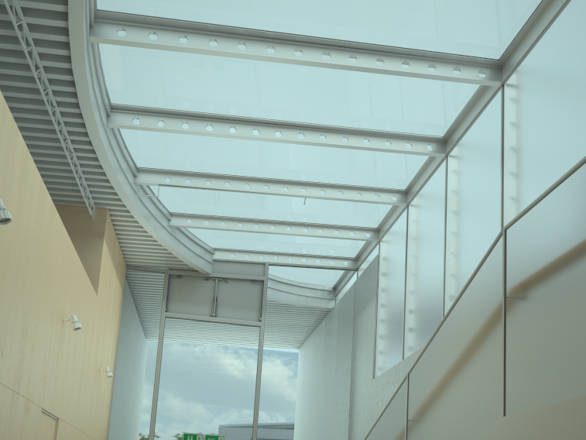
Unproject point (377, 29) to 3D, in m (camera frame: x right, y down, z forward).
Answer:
(0.89, -1.91, 7.56)

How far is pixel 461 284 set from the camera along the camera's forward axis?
26.8 ft

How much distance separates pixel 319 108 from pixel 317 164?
5.01 ft

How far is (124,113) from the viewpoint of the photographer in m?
9.04

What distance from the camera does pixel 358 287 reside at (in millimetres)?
13835

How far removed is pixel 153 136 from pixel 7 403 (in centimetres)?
483

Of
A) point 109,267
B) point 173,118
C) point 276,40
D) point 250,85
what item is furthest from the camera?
point 109,267

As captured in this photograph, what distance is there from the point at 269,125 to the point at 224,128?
0.59 m

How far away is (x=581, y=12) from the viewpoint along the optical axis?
21.2ft

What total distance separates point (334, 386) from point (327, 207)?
3787mm

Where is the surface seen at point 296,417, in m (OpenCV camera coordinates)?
(0.06, 3.89, 12.80)

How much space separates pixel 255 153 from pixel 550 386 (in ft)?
25.3

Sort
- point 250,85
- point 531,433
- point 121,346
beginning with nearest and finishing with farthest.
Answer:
point 531,433
point 250,85
point 121,346

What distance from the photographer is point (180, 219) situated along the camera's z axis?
40.2 feet

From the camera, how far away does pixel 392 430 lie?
488 cm

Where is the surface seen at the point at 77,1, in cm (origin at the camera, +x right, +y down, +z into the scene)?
(-184, -179, 643)

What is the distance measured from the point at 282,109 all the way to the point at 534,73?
10.3 feet

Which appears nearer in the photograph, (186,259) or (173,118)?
(173,118)

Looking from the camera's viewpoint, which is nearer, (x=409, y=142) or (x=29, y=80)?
(x=29, y=80)

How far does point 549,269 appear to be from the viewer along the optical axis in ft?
9.70

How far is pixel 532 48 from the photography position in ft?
24.2

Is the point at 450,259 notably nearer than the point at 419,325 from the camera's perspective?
Yes

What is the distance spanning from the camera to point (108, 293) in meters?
11.3
